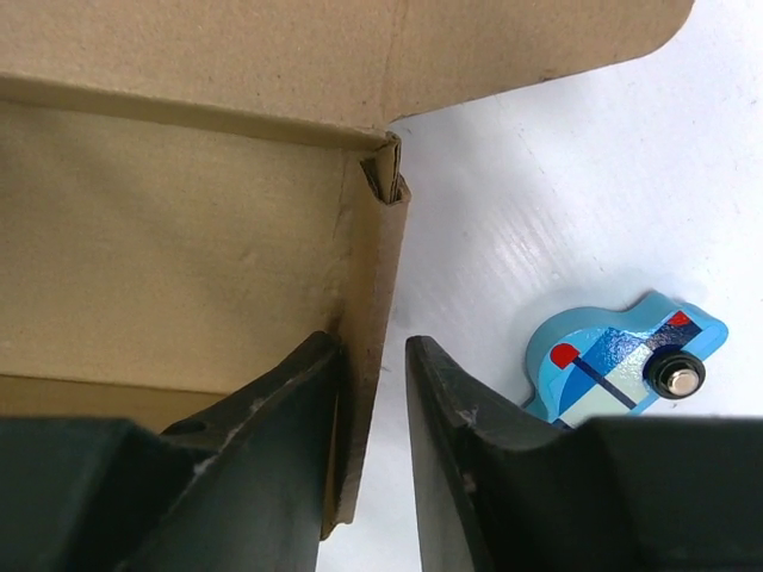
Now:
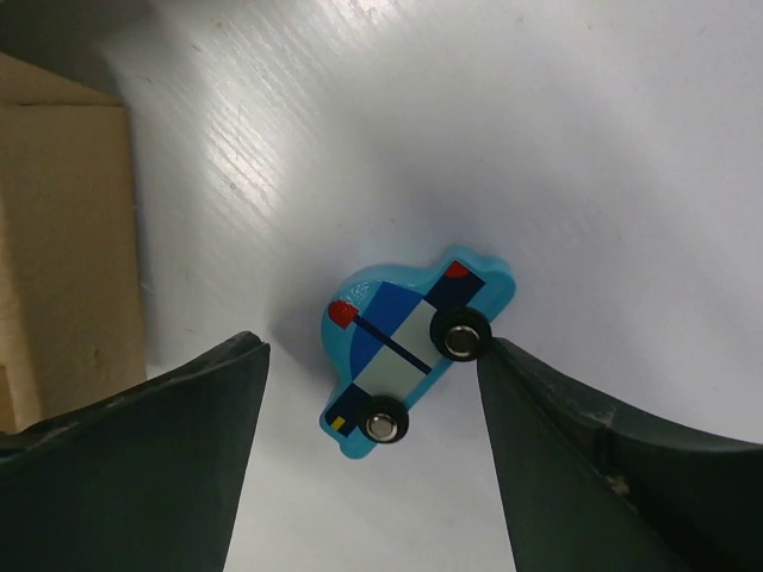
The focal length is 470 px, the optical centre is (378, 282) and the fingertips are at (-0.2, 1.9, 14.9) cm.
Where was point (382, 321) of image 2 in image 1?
[600, 362]
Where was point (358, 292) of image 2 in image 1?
[580, 336]
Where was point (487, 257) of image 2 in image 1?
[685, 304]
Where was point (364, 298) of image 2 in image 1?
[586, 342]
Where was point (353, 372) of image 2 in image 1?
[561, 408]
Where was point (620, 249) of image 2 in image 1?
out of view
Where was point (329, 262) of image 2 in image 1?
[536, 304]
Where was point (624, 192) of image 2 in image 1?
out of view
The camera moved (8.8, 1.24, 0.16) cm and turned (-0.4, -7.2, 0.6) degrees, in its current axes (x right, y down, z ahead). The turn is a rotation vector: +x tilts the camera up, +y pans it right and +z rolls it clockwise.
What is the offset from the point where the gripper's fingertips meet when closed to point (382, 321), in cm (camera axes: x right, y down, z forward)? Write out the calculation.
Same point in image 1: (600, 362)
Lens distortion: small
With the camera's turn undone = (600, 362) rotated by (0.4, 7.2, -0.6) degrees = (678, 361)
Shift in x = 678 - 382 = 296 px
Pixels from centre = 678 - 378 = 300 px
Depth = (focal length * move right - pixels from centre * move ahead) / shift = (470 * 8.8 - 300 * 0.16) / 296 = (4136 - 48) / 296 = 4088 / 296 = 13.8 cm
Right of the camera = (x - centre x) * depth / focal length = (382 - 378) * 13.8 / 470 = 0.1 cm
Down from the camera = (y - centre y) * depth / focal length = (321 - 282) * 13.8 / 470 = 1.1 cm
Offset = (right, down, depth) - fingertips = (0.1, 1.1, 13.8) - (-0.2, 1.9, 14.9) = (0.3, -0.8, -1.1) cm
Between the fingers? maybe
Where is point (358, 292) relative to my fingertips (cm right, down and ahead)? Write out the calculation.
Same point in image 1: (580, 336)
Lens distortion: small
With the camera's turn undone = (580, 336) rotated by (0.4, 7.2, -0.6) degrees = (655, 334)
Shift in x = 655 - 358 = 297 px
Pixels from centre = 655 - 378 = 277 px
Depth = (focal length * move right - pixels from centre * move ahead) / shift = (470 * 8.8 - 277 * 0.16) / 297 = (4136 - 44.32) / 297 = 4091.68 / 297 = 13.8 cm
Right of the camera = (x - centre x) * depth / focal length = (358 - 378) * 13.8 / 470 = -0.6 cm
Down from the camera = (y - centre y) * depth / focal length = (292 - 282) * 13.8 / 470 = 0.3 cm
Offset = (right, down, depth) - fingertips = (-0.6, 0.3, 13.8) - (-0.2, 1.9, 14.9) = (-0.4, -1.6, -1.1) cm
Between the fingers? no
